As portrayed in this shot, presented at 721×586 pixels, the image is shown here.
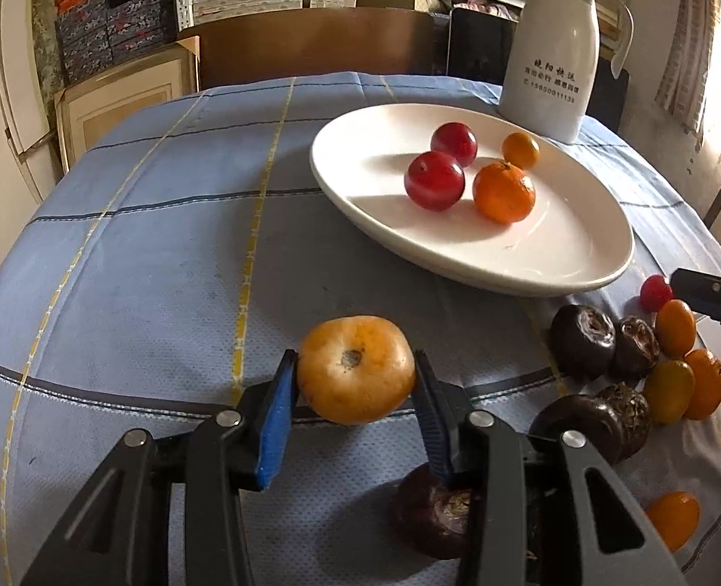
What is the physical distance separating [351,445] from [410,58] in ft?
3.968

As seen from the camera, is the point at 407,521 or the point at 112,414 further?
the point at 112,414

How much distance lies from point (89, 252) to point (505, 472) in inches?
11.18

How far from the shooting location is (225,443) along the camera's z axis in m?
0.067

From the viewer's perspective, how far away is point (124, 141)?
310 millimetres

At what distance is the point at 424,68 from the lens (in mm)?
938

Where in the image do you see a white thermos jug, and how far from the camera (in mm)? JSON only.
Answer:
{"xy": [550, 53], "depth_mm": 278}

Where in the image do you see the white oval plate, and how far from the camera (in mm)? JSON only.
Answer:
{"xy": [566, 261], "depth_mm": 185}

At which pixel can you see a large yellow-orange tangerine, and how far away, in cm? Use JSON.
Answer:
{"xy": [356, 370], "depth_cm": 10.2}

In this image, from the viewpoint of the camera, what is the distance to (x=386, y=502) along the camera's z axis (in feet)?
0.346

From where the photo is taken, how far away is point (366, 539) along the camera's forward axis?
95mm

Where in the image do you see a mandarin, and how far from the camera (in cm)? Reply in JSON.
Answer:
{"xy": [504, 193], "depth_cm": 18.1}

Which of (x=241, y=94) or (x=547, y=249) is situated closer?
(x=547, y=249)

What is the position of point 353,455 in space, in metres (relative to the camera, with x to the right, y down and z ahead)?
(-0.003, 0.066, 0.118)

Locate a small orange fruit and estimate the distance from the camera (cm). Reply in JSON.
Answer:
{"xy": [520, 151], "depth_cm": 24.6}

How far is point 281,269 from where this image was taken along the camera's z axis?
7.10 inches

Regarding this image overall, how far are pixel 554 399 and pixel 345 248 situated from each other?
148mm

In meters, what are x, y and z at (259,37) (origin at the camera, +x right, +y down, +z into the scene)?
(-0.332, -0.849, 0.769)

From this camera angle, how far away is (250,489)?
0.063 m

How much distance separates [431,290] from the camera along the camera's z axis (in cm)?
17.5

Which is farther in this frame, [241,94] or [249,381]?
[241,94]

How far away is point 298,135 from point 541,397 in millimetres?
316
